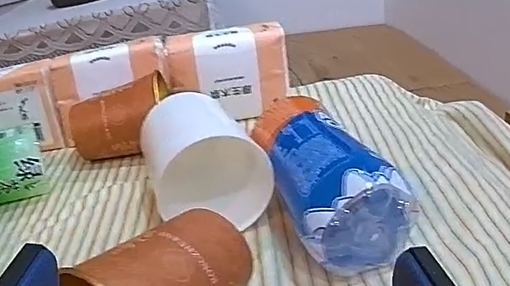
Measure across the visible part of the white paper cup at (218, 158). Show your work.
Real size ~ 6.9 cm
Edges: (150, 176), (260, 147)
Size in the image = sqrt((260 - 150)**2 + (176 - 147)**2) = 114 px
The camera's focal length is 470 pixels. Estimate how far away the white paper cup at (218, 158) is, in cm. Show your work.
Distance = focal length * real size / size in the image = 470 * 6.9 / 114 = 28.4 cm
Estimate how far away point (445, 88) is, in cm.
121.0
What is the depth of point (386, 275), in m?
0.243
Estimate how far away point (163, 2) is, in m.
1.080
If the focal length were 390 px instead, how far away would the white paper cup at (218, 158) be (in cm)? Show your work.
Distance = focal length * real size / size in the image = 390 * 6.9 / 114 = 23.6 cm
